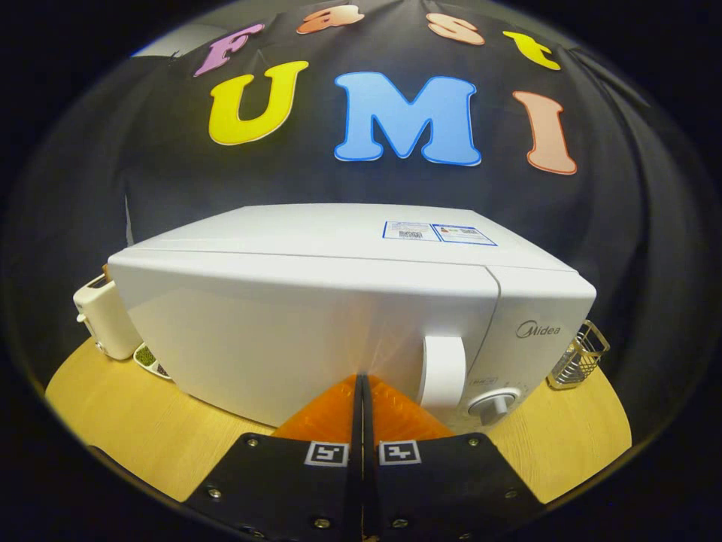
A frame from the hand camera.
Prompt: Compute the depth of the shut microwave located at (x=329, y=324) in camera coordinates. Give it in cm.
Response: It's 11.9 cm away.

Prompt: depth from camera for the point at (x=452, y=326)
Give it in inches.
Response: The depth is 4.3 in.

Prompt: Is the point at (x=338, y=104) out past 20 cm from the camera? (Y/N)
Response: Y

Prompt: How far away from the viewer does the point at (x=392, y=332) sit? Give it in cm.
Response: It's about 11.6 cm away.

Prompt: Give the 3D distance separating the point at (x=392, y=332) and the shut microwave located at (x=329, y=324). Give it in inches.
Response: Best guess: 1.2 in.

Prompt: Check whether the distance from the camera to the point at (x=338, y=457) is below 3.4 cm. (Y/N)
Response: N

